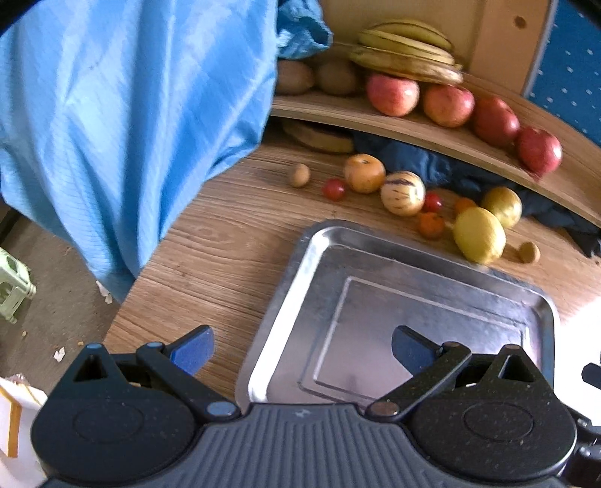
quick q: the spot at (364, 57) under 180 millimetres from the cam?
nope

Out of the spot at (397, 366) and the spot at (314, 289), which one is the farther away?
the spot at (314, 289)

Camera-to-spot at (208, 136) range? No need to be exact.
300 millimetres

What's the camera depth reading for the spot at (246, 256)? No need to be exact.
279 millimetres

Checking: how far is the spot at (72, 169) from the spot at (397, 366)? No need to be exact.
338 millimetres

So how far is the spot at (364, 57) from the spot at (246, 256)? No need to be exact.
300 millimetres

